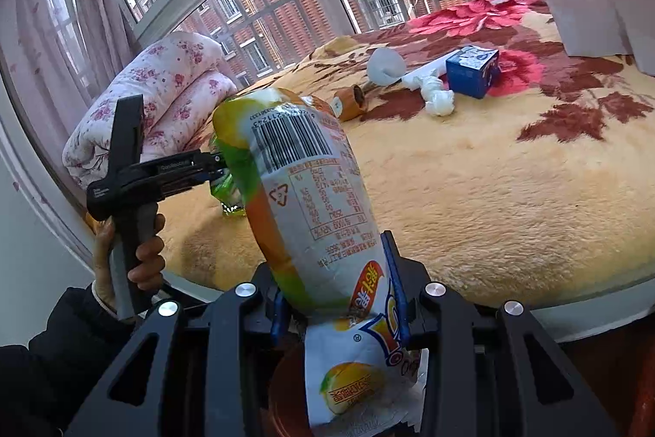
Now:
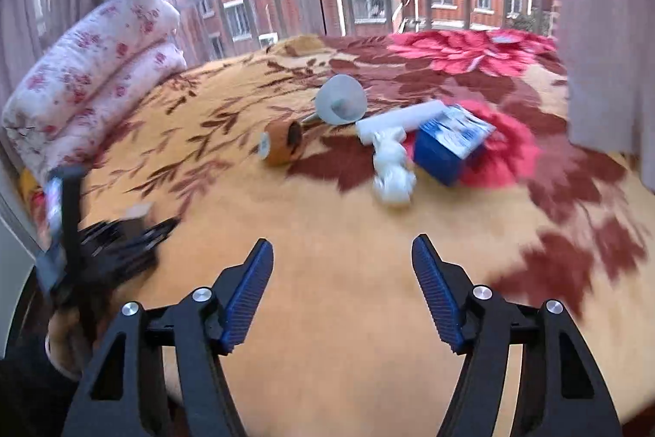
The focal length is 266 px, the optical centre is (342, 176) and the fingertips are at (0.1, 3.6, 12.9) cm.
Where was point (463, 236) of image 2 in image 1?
[497, 119]
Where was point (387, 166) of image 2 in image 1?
[431, 91]
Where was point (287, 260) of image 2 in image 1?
[377, 159]
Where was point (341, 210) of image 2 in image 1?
[407, 129]
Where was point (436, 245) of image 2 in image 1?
[479, 126]
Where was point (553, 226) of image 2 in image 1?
[564, 102]
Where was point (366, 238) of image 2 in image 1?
[429, 135]
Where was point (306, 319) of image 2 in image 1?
[399, 180]
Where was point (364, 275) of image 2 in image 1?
[433, 149]
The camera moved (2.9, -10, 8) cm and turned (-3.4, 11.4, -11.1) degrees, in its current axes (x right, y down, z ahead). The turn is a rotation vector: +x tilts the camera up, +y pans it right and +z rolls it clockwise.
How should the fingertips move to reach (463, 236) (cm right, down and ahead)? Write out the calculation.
Match in image 1: (497, 119)
Lens distortion: too large to triangulate
Estimated depth ≈ 20.2 cm
Right of the camera ≈ 10.2 cm
Down from the camera ≈ 5.0 cm
From the fingertips = (right, down, depth) - fingertips = (10.2, 5.0, 20.2) - (0.1, 3.6, 12.9) = (10.1, 1.4, 7.3) cm
If I closed now, would that point be between the fingertips? no
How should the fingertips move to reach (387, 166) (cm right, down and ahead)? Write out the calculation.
Match in image 1: (431, 91)
Lens distortion: too large to triangulate
Estimated depth ≈ 25.2 cm
Right of the camera = (x - centre x) × depth / focal length = (387 - 342) × 25.2 / 266 = 4.3 cm
Down from the camera = (y - centre y) × depth / focal length = (166 - 176) × 25.2 / 266 = -0.9 cm
From the fingertips = (right, down, depth) - fingertips = (4.3, -0.9, 25.2) - (0.1, 3.6, 12.9) = (4.2, -4.5, 12.3) cm
If I closed now, would that point be between the fingertips? no
